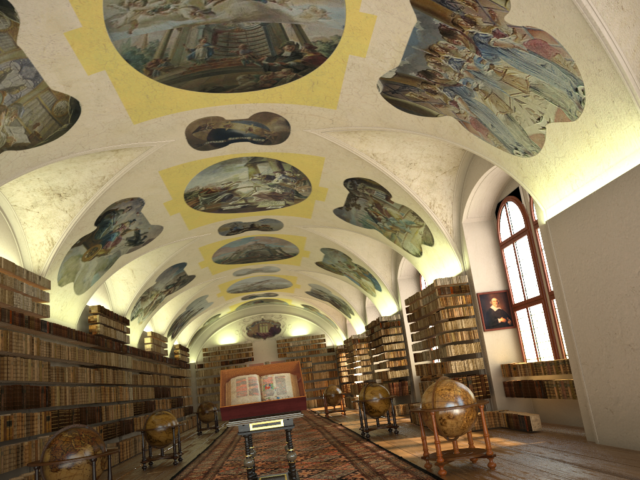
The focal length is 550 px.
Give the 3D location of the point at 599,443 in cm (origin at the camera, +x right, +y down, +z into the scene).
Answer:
(473, 325, 937)

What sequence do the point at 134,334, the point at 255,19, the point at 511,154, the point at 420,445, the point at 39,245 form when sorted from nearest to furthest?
1. the point at 255,19
2. the point at 511,154
3. the point at 420,445
4. the point at 39,245
5. the point at 134,334

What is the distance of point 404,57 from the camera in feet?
31.5

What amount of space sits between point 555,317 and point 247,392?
24.4 ft

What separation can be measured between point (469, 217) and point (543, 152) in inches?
206

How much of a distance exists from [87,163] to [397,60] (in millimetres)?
7214

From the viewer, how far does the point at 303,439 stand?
16.4m

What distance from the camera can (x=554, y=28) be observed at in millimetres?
7590

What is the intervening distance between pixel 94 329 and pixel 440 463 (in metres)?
12.6

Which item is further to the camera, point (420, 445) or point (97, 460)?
point (420, 445)

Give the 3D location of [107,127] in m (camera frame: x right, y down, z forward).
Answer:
(-4.24, -2.47, 11.04)

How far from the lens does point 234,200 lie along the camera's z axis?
17488mm

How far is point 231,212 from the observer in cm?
1863

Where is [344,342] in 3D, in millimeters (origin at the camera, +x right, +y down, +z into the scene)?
(1447, 5338, 32470)

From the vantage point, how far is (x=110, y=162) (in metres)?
12.6

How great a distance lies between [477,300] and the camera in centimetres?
1433

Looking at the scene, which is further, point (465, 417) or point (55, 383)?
point (55, 383)

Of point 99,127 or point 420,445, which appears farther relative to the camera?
point 420,445

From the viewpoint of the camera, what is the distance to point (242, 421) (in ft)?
26.4

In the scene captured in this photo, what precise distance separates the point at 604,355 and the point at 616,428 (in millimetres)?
1159

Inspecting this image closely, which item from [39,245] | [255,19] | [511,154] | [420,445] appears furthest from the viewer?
[39,245]

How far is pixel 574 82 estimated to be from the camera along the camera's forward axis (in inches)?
317

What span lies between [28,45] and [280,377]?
243 inches
